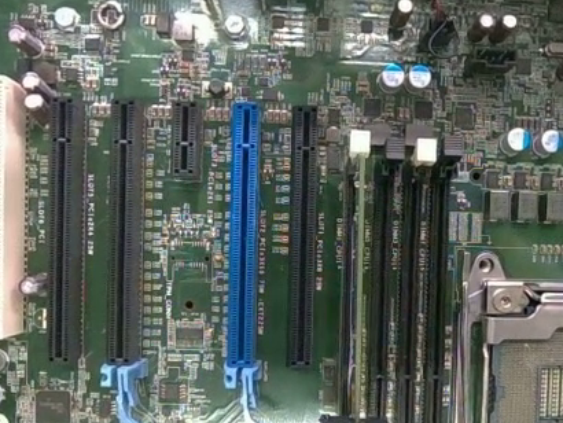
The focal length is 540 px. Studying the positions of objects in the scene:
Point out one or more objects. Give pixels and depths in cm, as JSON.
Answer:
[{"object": "ram", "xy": [361, 286], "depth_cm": 19.1}]

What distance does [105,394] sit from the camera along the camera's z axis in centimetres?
19.3

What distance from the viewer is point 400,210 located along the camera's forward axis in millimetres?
193

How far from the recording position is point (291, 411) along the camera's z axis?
19.0cm

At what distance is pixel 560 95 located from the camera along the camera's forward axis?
19.5cm

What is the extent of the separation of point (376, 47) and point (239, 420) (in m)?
0.143

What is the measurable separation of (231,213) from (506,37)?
116mm

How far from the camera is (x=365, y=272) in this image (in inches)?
7.54

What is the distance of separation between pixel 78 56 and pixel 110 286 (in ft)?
0.266

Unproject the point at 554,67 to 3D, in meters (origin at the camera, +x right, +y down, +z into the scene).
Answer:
(0.101, -0.053, 0.196)

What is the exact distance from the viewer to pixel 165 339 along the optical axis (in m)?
0.194

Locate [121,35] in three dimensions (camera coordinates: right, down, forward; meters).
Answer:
(-0.056, -0.061, 0.202)

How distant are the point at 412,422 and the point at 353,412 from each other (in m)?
0.022

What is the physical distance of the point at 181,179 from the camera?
19.8 centimetres

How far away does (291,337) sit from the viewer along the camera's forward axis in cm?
18.9
